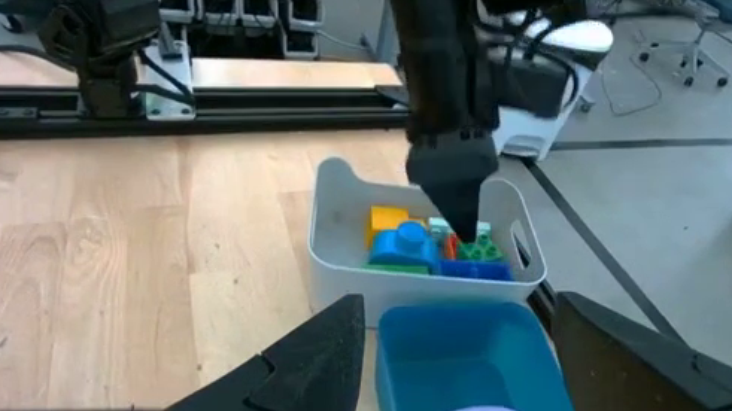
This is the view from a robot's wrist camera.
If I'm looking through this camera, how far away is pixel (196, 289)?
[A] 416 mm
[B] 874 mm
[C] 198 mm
A
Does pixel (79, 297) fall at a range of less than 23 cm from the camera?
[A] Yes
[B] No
B
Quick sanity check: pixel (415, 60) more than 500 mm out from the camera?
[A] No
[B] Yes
A
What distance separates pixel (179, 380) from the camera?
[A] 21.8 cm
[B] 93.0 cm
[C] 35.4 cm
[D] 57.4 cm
C
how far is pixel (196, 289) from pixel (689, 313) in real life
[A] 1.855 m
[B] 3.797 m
A
